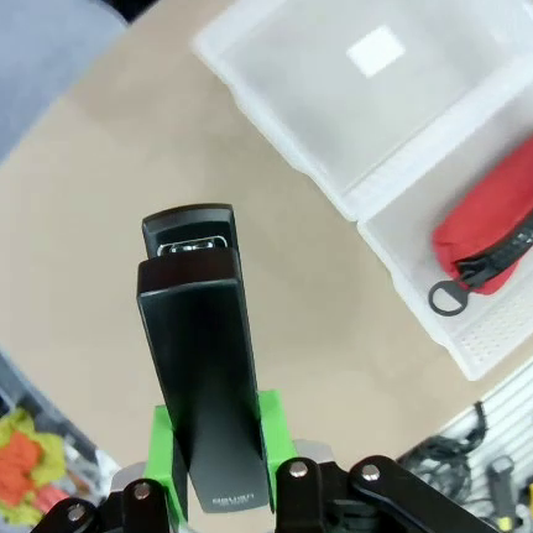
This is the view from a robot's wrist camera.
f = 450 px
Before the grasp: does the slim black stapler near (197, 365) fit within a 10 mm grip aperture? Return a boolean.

false

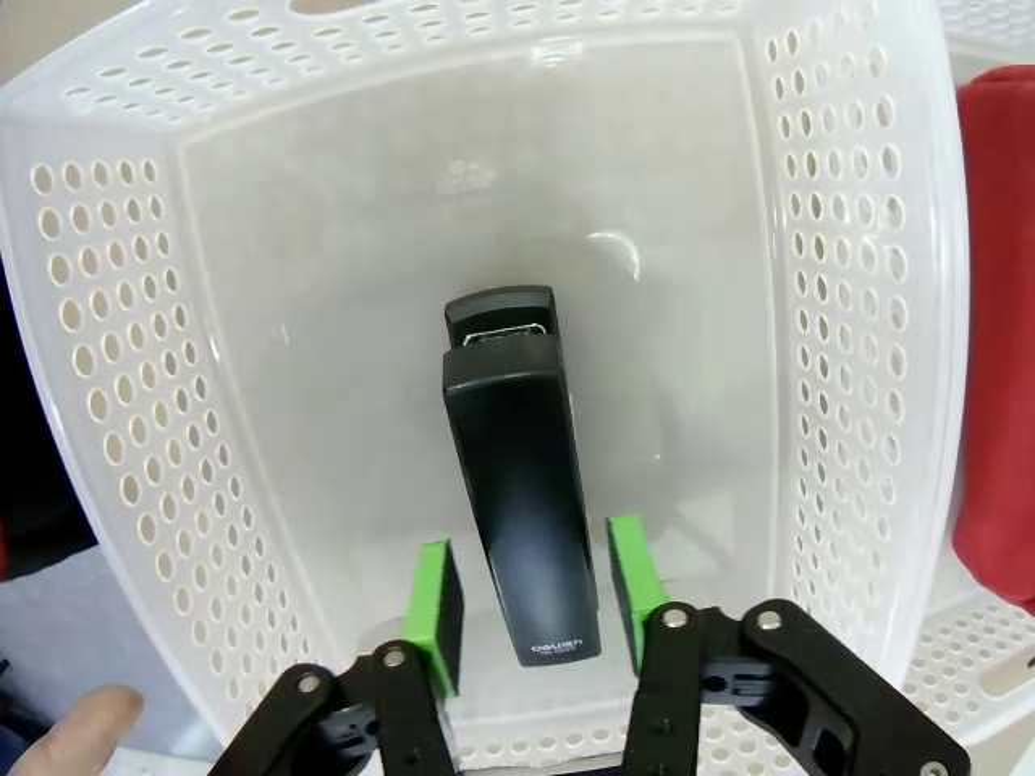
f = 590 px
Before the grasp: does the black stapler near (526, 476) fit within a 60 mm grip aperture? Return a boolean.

true

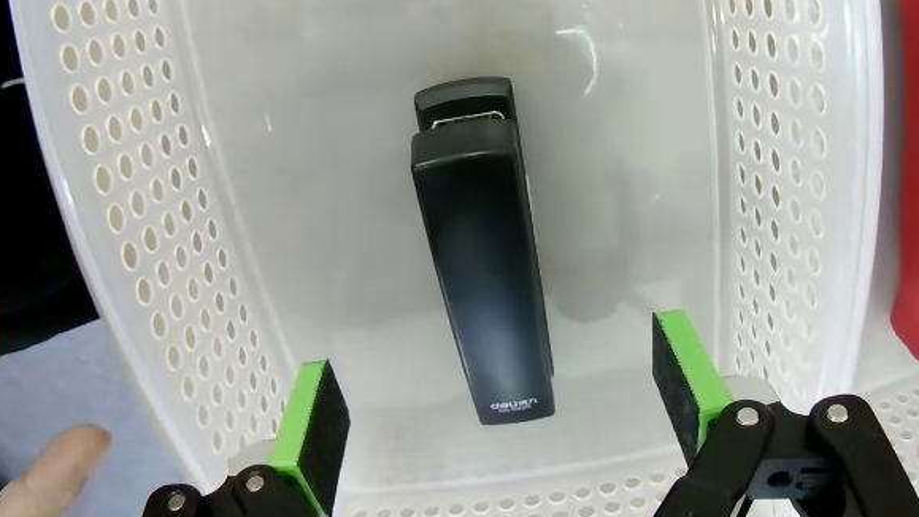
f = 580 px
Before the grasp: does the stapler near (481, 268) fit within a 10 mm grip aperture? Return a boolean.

false

